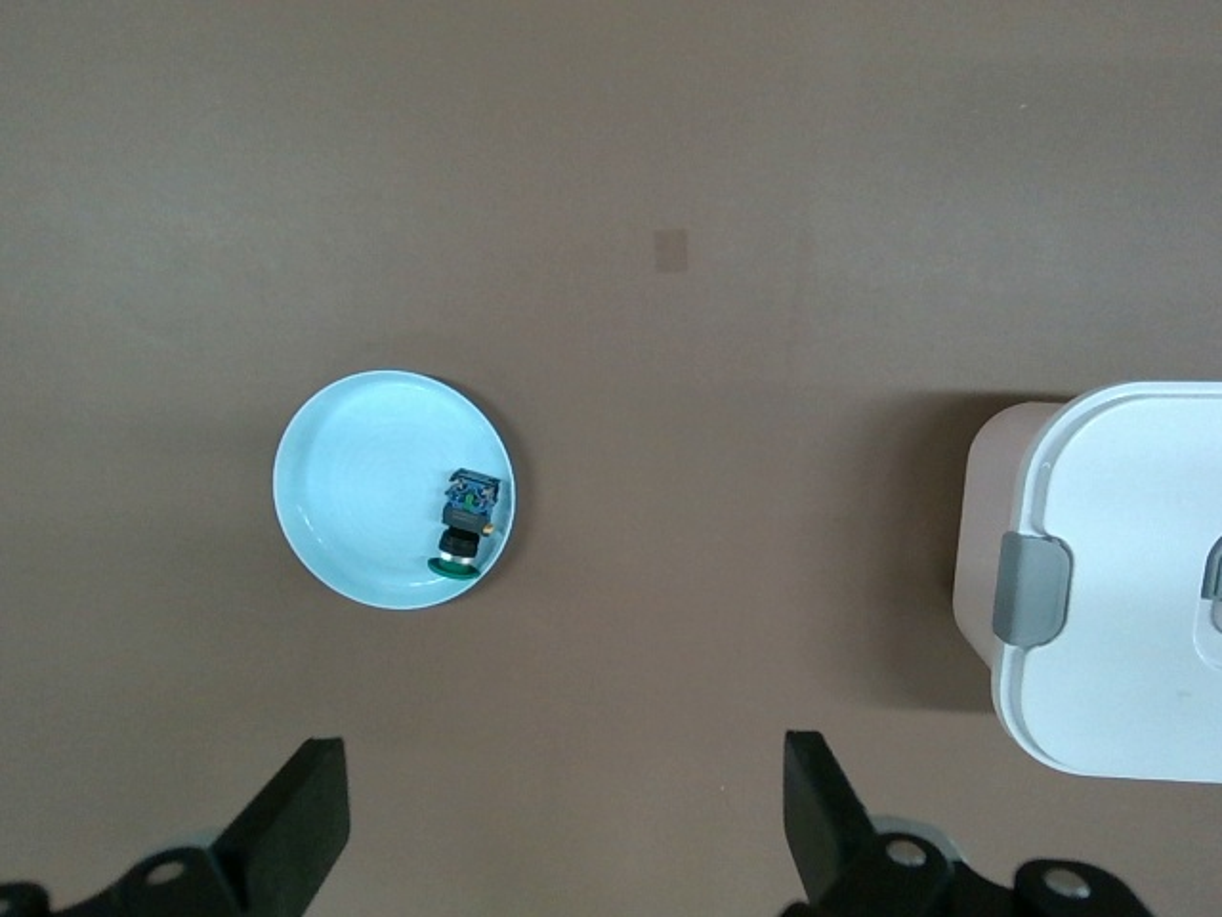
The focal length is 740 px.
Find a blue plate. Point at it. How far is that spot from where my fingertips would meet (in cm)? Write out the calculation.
Where the fingertips would meet: at (570, 746), depth ~ 16.4 cm
Blue plate: at (354, 501), depth ~ 57.7 cm
Forward = object depth - fingertip depth = 57.7 - 16.4 = 41.3 cm
Right of the fingertips ~ -19.5 cm
Down from the fingertips ~ -3.5 cm
Total distance = sqrt(forward**2 + right**2 + down**2) = sqrt(41.3**2 + (-19.5)**2 + (-3.5)**2) = 45.8 cm
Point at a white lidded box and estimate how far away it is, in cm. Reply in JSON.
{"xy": [1127, 574], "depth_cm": 41.5}
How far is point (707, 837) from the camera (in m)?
0.621
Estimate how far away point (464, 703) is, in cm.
60.6
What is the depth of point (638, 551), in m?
0.578
